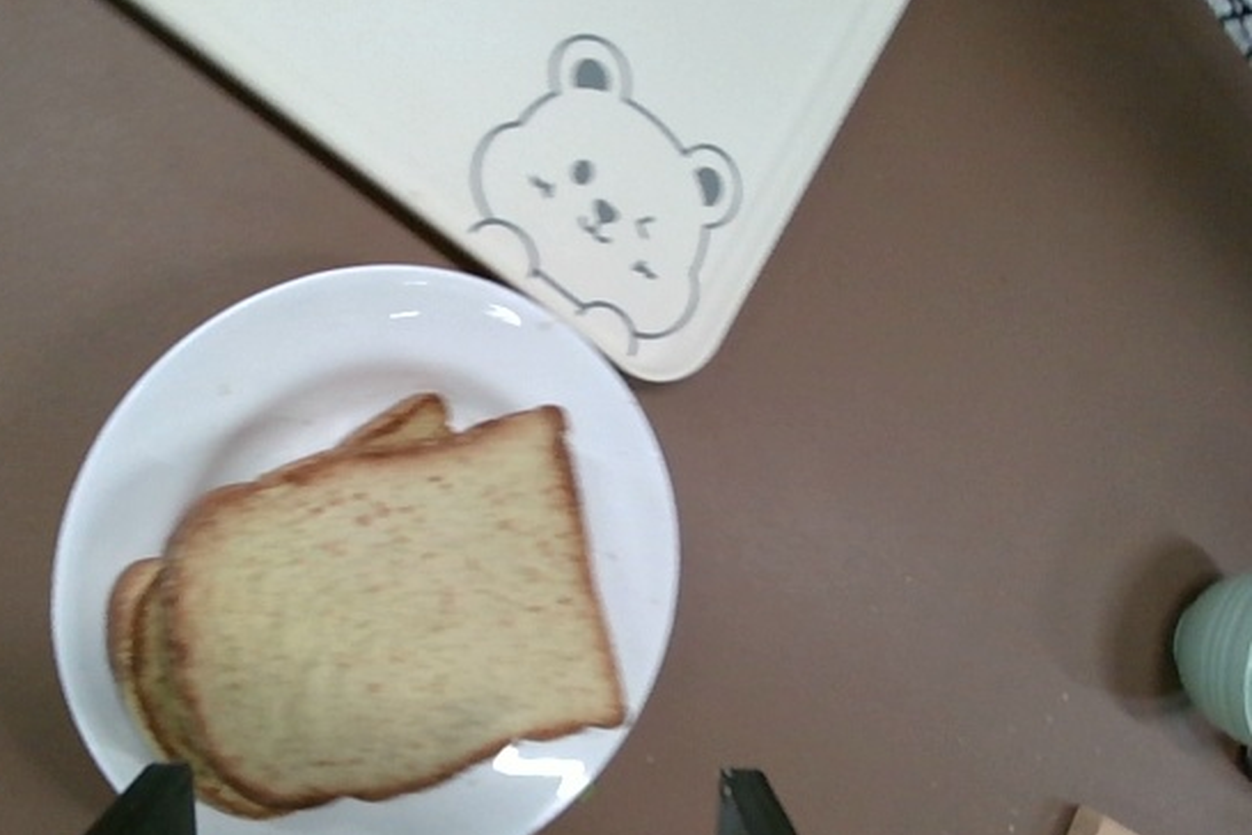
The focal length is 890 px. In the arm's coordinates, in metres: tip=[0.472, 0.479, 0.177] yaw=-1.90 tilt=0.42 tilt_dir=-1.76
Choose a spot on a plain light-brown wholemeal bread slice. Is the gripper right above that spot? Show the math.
Plain light-brown wholemeal bread slice: at (386, 613)
Spot straight below the gripper: (322, 636)
Gap right in the image ≈ 0.021 m
Gap up in the image ≈ 0.005 m
Image right, in the arm's axes = (cos(yaw), sin(yaw)) = (cos(-1.90), sin(-1.90)) = (-0.323, -0.946)
Image up, in the arm's axes = (-sin(yaw), cos(yaw)) = (0.946, -0.323)
Move = gap right × image right + gap up × image up = 0.021 × (-0.323, -0.946) + 0.005 × (0.946, -0.323) = (-0.002, -0.021) m
Target = tip + move = (0.472, 0.479) + (-0.002, -0.021) = (0.470, 0.458) m
Distance to move = √((-0.002)² + (-0.021)²) = 0.021 m
Lined up (within 0.02 m)? 0.021 ≥ 0.02, so no
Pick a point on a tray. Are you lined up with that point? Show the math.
Tray: at (475, 30)
Spot straight below the gripper: (322, 636)
Gap right in the image ≈ 0.076 m
Gap up in the image ≈ 0.218 m
Image right, in the arm's axes = (cos(yaw), sin(yaw)) = (cos(-1.90), sin(-1.90)) = (-0.323, -0.946)
Image up, in the arm's axes = (-sin(yaw), cos(yaw)) = (0.946, -0.323)
Move = gap right × image right + gap up × image up = 0.076 × (-0.323, -0.946) + 0.218 × (0.946, -0.323) = (0.182, -0.142) m
Target = tip + move = (0.472, 0.479) + (0.182, -0.142) = (0.654, 0.337) m
Distance to move = √(0.182² + (-0.142)²) = 0.231 m
Lined up (within 0.02 m)? 0.231 ≥ 0.02, so no
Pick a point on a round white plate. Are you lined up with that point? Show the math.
Round white plate: at (278, 372)
Spot straight below the gripper: (322, 636)
Gap right in the image ≈ -0.005 m
Gap up in the image ≈ 0.085 m
Image right, in the arm's axes = (cos(yaw), sin(yaw)) = (cos(-1.90), sin(-1.90)) = (-0.323, -0.946)
Image up, in the arm's axes = (-sin(yaw), cos(yaw)) = (0.946, -0.323)
Move = gap right × image right + gap up × image up = -0.005 × (-0.323, -0.946) + 0.085 × (0.946, -0.323) = (0.082, -0.023) m
Target = tip + move = (0.472, 0.479) + (0.082, -0.023) = (0.554, 0.456) m
Distance to move = √(0.082² + (-0.023)²) = 0.085 m
Lined up (within 0.02 m)? 0.085 ≥ 0.02, so no
